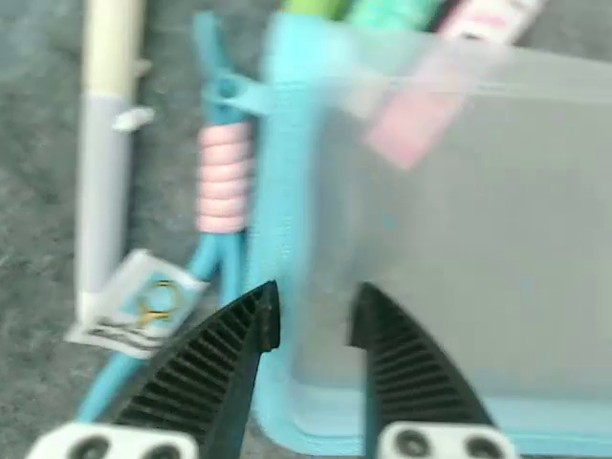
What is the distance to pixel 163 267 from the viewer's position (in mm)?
133

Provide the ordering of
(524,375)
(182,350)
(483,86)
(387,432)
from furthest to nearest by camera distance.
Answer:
1. (524,375)
2. (483,86)
3. (182,350)
4. (387,432)

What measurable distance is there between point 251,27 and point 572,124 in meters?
0.095

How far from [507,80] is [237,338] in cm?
10.1

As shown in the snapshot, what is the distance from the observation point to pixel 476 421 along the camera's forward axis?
0.081 meters

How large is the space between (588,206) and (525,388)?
6.5 centimetres

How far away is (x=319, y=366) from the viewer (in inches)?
5.76

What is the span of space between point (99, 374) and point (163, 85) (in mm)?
97

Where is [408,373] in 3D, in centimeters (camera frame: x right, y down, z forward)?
(2.1, 3.1, 9.4)

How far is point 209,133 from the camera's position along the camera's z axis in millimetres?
119

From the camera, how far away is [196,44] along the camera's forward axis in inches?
4.67

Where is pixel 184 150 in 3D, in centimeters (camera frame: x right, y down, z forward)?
(-3.8, -2.3, 12.6)

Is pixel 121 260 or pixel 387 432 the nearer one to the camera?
pixel 387 432

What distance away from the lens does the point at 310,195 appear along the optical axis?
128mm

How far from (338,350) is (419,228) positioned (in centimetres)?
4.9

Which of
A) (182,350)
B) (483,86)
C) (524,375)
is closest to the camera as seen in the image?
(182,350)

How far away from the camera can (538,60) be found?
120 millimetres

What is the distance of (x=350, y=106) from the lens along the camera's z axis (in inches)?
4.77

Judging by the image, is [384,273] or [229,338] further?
[384,273]

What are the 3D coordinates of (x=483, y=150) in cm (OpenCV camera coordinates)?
(4.9, -2.3, 12.7)

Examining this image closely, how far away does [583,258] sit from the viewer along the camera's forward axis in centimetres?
13.7

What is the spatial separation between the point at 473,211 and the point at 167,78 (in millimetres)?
97

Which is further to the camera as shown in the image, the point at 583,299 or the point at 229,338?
the point at 583,299
